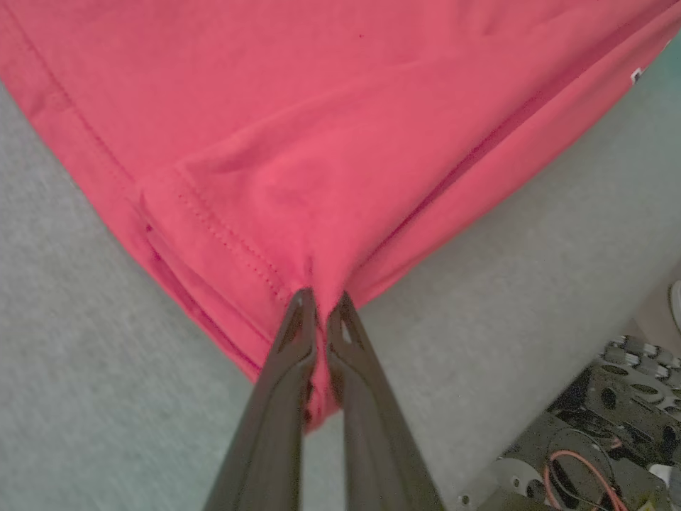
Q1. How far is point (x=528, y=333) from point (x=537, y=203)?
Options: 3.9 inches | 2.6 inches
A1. 2.6 inches

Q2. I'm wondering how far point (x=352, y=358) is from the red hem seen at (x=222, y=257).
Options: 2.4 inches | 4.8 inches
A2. 2.4 inches

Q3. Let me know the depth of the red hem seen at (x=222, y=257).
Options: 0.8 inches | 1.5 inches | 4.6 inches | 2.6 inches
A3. 4.6 inches

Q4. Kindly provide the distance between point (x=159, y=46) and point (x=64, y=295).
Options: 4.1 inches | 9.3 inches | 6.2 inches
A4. 4.1 inches

